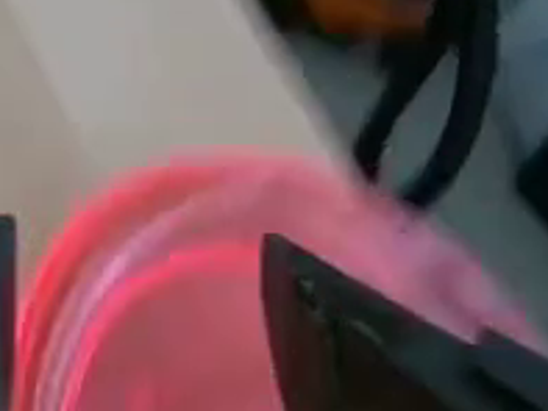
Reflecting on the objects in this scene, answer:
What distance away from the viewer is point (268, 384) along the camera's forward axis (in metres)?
0.20

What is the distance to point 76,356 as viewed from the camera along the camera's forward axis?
0.558ft

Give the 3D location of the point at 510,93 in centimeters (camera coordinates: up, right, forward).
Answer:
(29.2, 56.8, 246.9)

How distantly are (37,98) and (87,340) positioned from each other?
0.205 ft

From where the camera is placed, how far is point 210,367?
0.19 meters

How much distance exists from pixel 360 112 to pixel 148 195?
1.91 m

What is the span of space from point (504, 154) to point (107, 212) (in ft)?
7.43

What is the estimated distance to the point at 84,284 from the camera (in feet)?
0.58

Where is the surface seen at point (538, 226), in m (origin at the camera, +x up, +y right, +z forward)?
(-0.037, 0.571, 2.284)

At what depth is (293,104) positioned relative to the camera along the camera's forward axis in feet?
0.87

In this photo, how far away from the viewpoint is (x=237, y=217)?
0.21m

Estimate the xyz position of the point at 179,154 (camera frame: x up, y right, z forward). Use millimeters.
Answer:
(13, -24, 226)

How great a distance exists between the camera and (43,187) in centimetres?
19.2

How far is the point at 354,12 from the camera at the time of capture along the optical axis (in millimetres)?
2039

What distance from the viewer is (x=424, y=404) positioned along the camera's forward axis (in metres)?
0.07

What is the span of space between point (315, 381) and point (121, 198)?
0.340ft

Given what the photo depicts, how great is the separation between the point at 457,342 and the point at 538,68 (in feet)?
8.61
